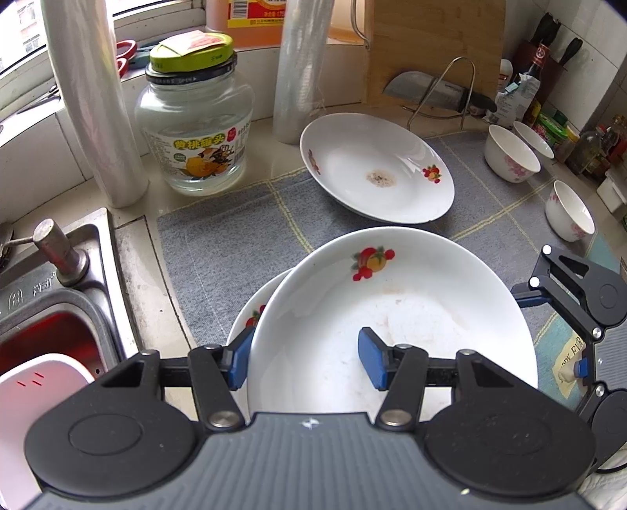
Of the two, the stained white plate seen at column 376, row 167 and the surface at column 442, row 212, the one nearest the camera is the surface at column 442, row 212.
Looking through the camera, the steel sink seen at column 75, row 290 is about 21.1 centimetres away.
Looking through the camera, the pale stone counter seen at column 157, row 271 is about 23.6 centimetres away.
